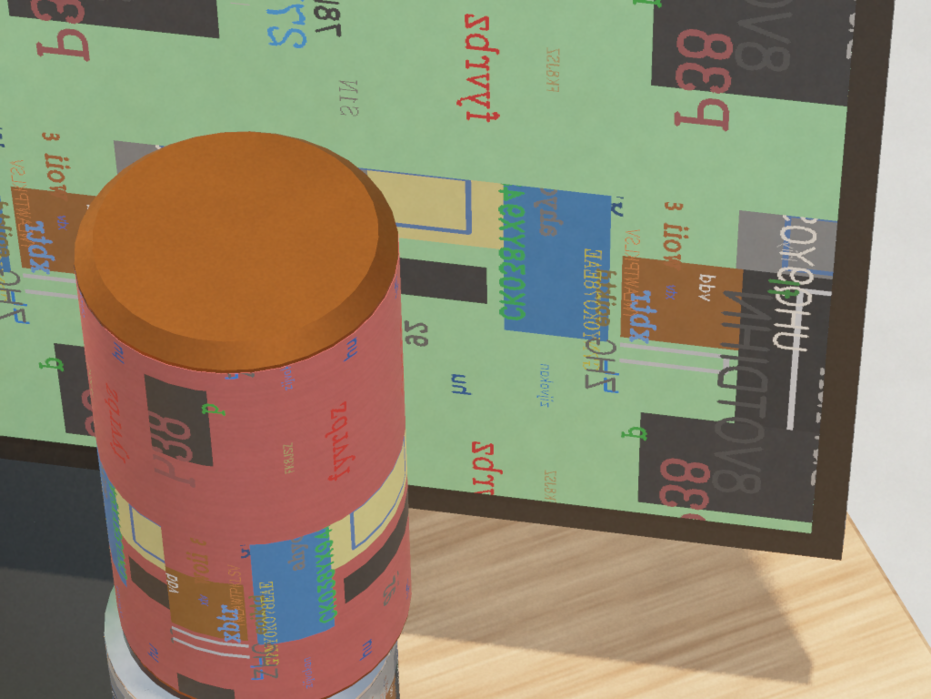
A straight line from the can @ (249, 414) to pixel (310, 542) would be 5 cm long.
Taking depth into account, pixel (446, 422) and pixel (860, 668) are 16 cm apart.
Seen from the camera, of pixel (446, 422) and the can @ (249, 414) the further one is pixel (446, 422).
For pixel (453, 647) versus pixel (310, 542), closer to the camera is pixel (310, 542).
Taking pixel (337, 535) as the reference, pixel (595, 368) is farther away by 23 cm.
